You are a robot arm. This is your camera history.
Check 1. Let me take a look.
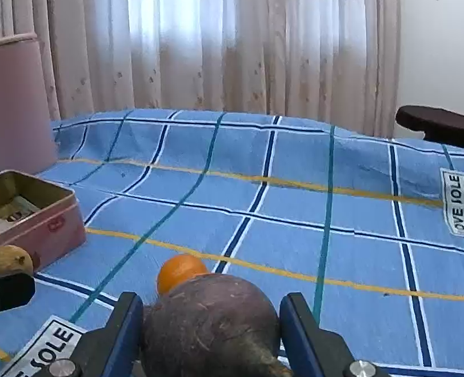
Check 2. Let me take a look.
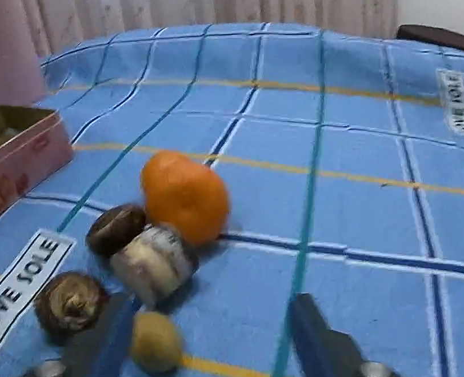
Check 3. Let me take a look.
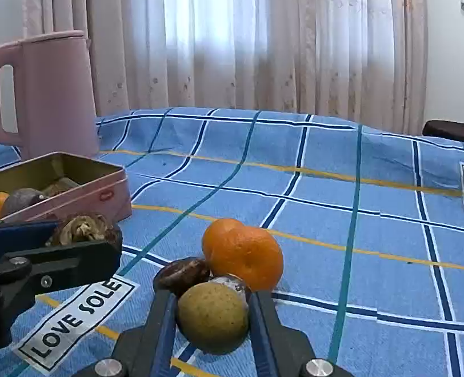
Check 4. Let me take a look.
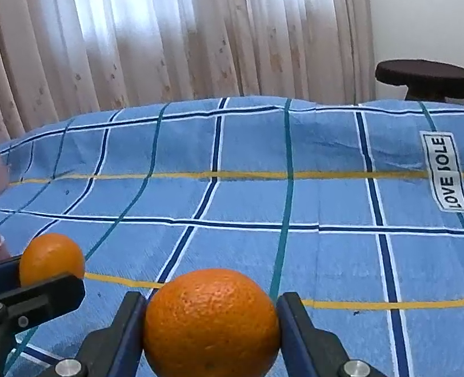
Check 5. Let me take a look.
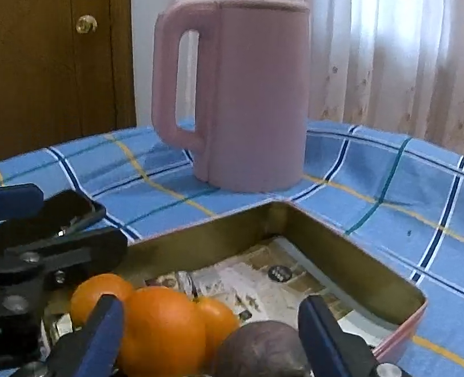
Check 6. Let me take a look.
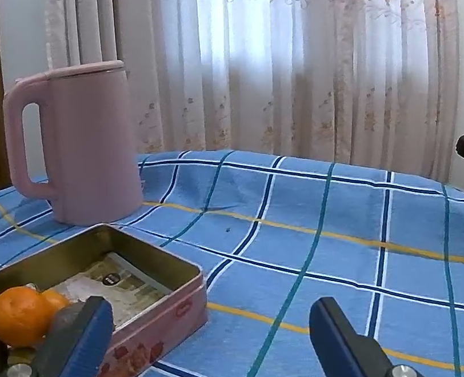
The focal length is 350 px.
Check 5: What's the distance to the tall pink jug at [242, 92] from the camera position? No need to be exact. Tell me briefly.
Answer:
The depth is 36cm.
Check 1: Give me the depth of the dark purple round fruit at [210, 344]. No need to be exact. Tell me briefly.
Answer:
It's roughly 10cm from the lens.
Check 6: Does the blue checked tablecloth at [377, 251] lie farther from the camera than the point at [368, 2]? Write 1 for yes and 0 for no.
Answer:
0
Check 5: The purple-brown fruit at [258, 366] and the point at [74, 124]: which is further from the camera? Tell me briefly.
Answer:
It would be the point at [74, 124].
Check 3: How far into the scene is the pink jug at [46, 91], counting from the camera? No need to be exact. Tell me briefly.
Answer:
Around 47cm.
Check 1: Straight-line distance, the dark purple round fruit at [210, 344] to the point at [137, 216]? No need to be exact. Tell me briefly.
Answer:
Around 27cm, point to point.
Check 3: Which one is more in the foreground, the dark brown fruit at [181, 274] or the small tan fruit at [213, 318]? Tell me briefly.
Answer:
The small tan fruit is nearer the lens.
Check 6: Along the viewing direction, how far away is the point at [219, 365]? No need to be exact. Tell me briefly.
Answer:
23cm or so.
